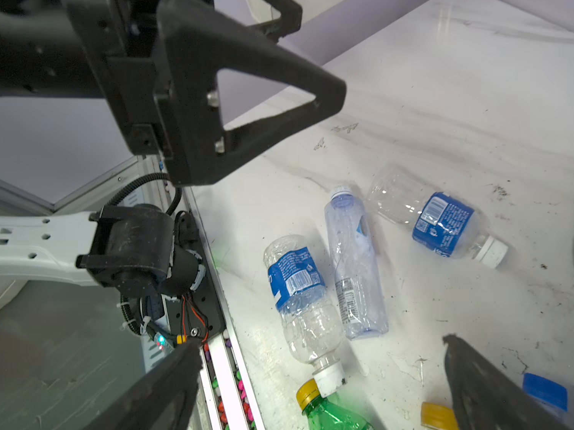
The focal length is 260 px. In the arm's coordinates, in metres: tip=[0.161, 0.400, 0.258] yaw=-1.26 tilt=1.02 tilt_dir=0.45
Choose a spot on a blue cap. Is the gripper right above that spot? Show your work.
Blue cap: pixel (540, 388)
Going straight down, the gripper lands at: (362, 363)
Gap right in the picture ~ 0.156 m
Gap up in the picture ~ -0.021 m
Picture right, in the arm's axes = (cos(yaw), sin(yaw)) = (cos(-1.26), sin(-1.26)) = (0.306, -0.952)
Picture up, in the arm's axes = (-sin(yaw), cos(yaw)) = (0.952, 0.306)
Move = gap right * picture right + gap up * picture up = 0.156 * (0.306, -0.952) + (-0.021) * (0.952, 0.306) = (0.028, -0.155) m
Target = tip + move = (0.161, 0.400) + (0.028, -0.155) = (0.189, 0.245) m
Length of the move = sqrt(0.028**2 + (-0.155)**2) = 0.158 m
Lined up (within 0.02 m)? 0.158 >= 0.02, so no
